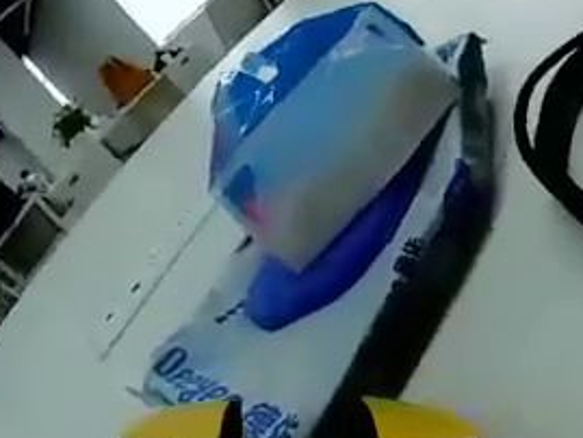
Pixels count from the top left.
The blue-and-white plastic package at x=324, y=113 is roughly ten centimetres across.
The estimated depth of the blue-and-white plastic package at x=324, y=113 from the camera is seventeen centimetres.
